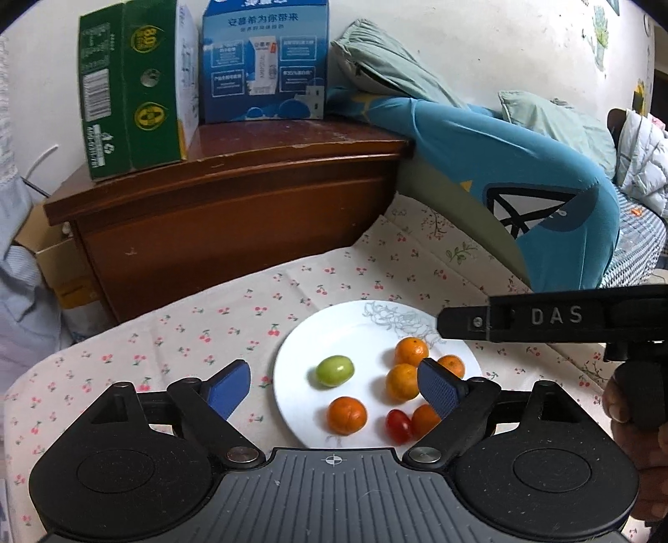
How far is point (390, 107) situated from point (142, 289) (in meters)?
0.456

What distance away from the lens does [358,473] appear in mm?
55

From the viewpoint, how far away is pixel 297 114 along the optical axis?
20.04 inches

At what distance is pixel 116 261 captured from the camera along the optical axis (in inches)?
12.71

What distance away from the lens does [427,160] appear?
0.395 m

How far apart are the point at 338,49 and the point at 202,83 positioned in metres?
0.263

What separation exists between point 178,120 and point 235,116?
0.951 feet

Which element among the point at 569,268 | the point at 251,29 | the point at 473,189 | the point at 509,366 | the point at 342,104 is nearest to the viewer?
the point at 569,268

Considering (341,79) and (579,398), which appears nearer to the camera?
(579,398)

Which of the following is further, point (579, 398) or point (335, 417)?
point (579, 398)

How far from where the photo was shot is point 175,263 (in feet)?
1.208

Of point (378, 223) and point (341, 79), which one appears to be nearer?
point (378, 223)

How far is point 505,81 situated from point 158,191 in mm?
1166

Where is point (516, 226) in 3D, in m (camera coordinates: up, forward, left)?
(0.067, 0.292, -0.195)

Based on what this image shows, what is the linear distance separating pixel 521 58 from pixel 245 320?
1310 mm

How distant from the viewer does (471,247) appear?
1.155 ft

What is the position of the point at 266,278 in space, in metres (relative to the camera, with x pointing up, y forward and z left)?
(0.012, 0.399, 0.089)

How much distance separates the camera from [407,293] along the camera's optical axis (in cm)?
40.2

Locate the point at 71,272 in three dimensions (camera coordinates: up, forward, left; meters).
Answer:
(0.027, 0.395, 0.455)

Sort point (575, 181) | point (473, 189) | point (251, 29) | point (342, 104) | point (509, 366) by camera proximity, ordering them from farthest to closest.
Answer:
point (342, 104) → point (251, 29) → point (473, 189) → point (509, 366) → point (575, 181)

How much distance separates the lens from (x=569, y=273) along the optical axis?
248 millimetres

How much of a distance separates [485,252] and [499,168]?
10.1cm

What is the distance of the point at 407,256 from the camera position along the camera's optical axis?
42.3 centimetres
